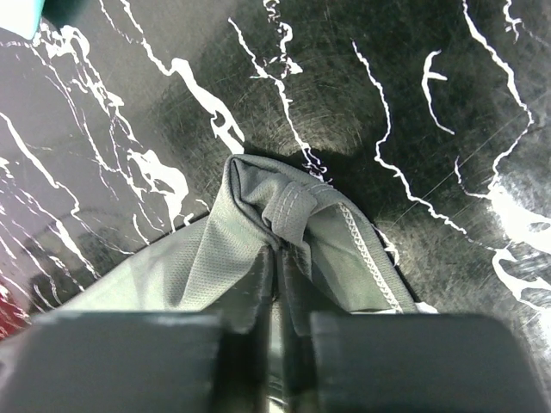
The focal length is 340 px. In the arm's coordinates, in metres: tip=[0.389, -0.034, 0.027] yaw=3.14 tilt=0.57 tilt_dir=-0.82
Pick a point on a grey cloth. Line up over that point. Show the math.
Grey cloth: at (270, 204)
Where the gripper would land: (290, 235)
Offset right in the image ≈ 0.000 m
Offset up in the image ≈ 0.026 m
Image right, in the arm's axes = (cos(yaw), sin(yaw)) = (cos(3.14), sin(3.14)) = (-1.000, 0.002)
Image up, in the arm's axes = (-sin(yaw), cos(yaw)) = (-0.002, -1.000)
Move = offset right × image right + offset up × image up = 0.000 × (-1.000, 0.002) + 0.026 × (-0.002, -1.000) = (0.000, -0.026) m
New position = tip + move = (0.389, -0.034) + (0.000, -0.026) = (0.389, -0.060) m
Length of the move = √(0.000² + (-0.026)²) = 0.026 m
Lined up already (within 0.02 m)? 0.026 ≥ 0.02, so no
